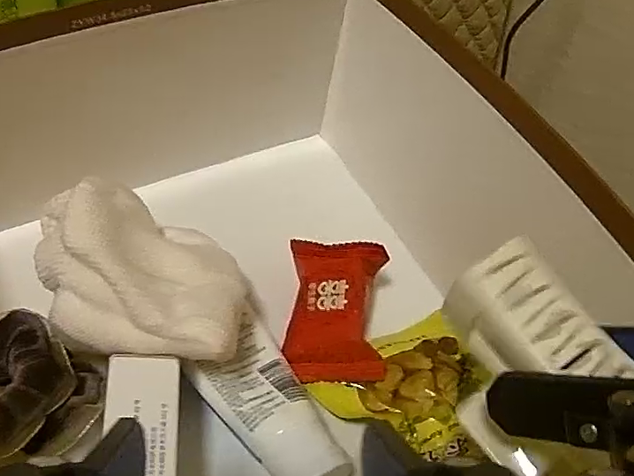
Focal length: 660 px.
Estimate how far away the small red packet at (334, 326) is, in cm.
29.6
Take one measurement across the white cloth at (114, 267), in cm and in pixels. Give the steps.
Actual size ~ 8.6 cm
Edges: (35, 250), (244, 297)
Size in pixels = sqrt((244 - 35)**2 + (297 - 250)**2) = 214 px
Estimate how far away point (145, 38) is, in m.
0.269
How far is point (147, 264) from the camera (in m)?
0.251
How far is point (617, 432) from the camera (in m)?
0.128
